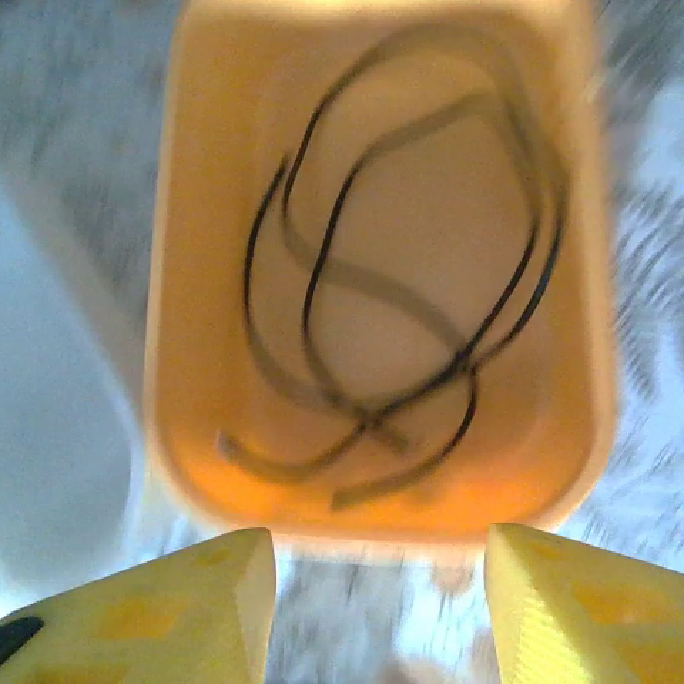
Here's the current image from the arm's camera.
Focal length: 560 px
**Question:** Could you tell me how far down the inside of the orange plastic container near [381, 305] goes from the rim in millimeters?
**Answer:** 61

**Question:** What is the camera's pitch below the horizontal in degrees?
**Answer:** 72

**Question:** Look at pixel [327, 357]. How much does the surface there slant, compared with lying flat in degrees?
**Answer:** 1

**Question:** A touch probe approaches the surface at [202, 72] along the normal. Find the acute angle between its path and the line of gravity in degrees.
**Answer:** 74

